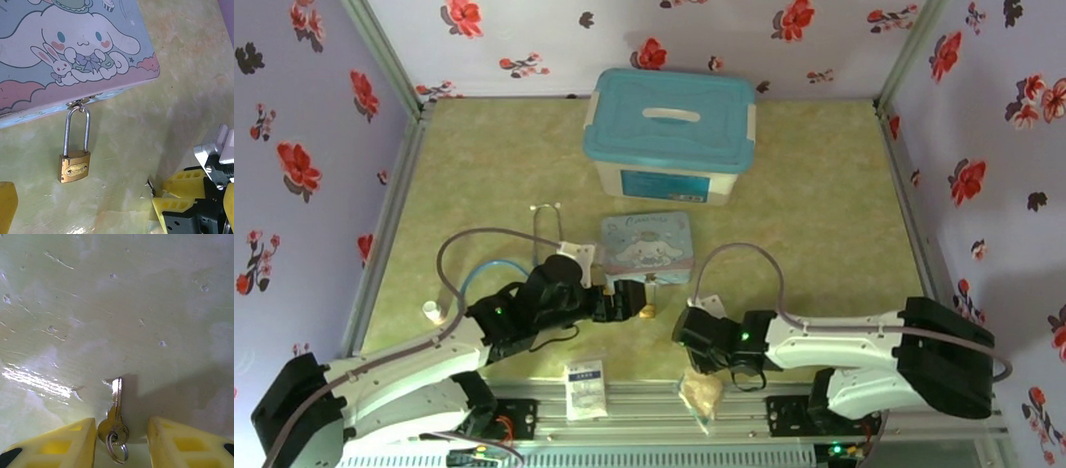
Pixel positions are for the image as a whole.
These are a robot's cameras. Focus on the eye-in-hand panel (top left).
- Vertically, in the tool's frame, how far is it from the tool tip's line to the cartoon tin at [54, 51]?
A) down 0.041 m
B) up 0.041 m
- B) up 0.041 m
- The padlock at [74, 167] — left of the gripper or not?
A) No
B) Yes
- B) Yes
- Checking alignment with the cartoon tin at [54, 51]: does the arm go left or right?
A) right
B) left
- B) left
- Still short of the cartoon tin at [54, 51] after the jaws advance 0.14 m straight ahead?
A) No
B) Yes
- A) No
